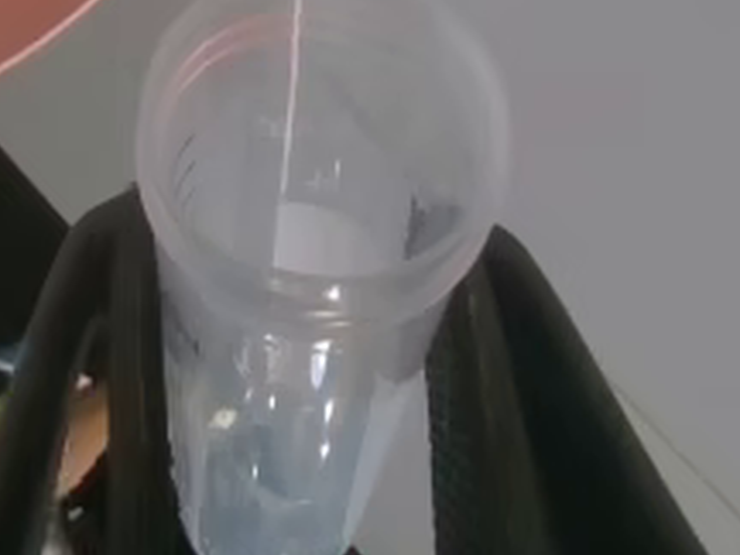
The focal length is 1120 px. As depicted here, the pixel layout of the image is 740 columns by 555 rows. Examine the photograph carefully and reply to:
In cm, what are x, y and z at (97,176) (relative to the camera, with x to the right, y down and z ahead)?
(-16.7, -6.2, 66.5)

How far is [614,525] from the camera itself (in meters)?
0.089

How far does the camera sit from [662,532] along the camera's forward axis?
0.087 m

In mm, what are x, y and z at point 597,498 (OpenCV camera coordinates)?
(17, 17, 91)

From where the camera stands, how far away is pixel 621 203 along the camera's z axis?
0.358m

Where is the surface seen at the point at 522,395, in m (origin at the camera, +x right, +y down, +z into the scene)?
(0.013, 0.010, 0.099)

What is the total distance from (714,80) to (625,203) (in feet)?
0.195

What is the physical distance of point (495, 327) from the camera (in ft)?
0.344

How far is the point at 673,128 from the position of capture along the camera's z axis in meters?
0.326

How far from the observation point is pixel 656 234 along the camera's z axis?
355mm

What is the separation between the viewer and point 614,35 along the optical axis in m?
0.318

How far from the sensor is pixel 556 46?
33.5 centimetres

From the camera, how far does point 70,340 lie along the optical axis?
0.101 metres
